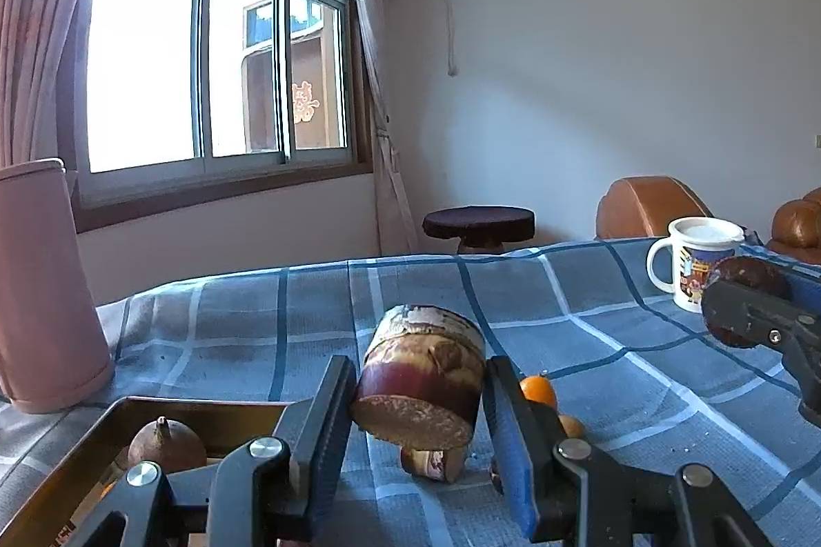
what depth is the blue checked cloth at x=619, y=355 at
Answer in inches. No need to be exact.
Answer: 13
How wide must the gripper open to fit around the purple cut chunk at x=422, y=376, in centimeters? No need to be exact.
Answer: 3
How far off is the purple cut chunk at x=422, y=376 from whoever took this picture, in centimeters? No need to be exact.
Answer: 10
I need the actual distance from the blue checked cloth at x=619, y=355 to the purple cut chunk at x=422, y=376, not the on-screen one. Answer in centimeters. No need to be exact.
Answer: 31
